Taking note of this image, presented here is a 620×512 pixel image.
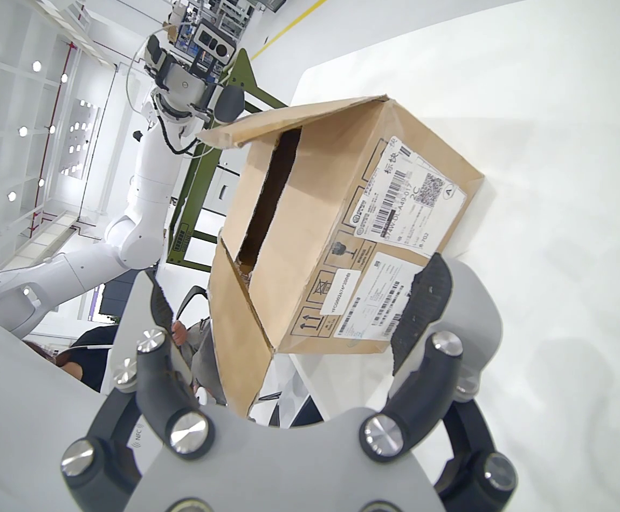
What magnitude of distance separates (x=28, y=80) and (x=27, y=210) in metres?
2.514

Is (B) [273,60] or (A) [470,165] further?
(B) [273,60]

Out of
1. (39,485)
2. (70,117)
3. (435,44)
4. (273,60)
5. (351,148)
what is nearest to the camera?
(351,148)

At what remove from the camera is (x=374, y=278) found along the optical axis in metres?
0.255

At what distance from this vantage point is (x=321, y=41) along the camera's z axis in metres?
2.213

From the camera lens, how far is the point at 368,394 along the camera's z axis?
1.121 ft

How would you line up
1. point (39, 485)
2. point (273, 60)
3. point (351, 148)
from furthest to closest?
point (273, 60), point (39, 485), point (351, 148)

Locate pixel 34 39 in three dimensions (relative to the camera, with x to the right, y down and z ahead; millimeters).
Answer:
(-4835, -3827, 3623)

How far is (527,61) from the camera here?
25.2 centimetres

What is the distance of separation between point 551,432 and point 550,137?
0.255 meters

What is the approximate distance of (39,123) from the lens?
4.419 meters

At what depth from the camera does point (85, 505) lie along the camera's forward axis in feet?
0.153

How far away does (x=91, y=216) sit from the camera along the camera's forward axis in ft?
17.524

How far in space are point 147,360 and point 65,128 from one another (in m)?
7.410

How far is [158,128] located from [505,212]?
564mm

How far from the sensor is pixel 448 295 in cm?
8.0

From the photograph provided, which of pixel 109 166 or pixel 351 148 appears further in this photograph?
pixel 109 166

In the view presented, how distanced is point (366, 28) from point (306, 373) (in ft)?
7.322

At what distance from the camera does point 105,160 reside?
518.5 centimetres

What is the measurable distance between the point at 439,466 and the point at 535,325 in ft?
0.555

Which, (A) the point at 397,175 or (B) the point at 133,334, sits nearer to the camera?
(B) the point at 133,334

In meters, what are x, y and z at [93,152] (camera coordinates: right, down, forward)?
(-4.717, -2.256, 5.067)

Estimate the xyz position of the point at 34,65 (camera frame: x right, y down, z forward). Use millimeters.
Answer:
(-5009, -3485, 3840)
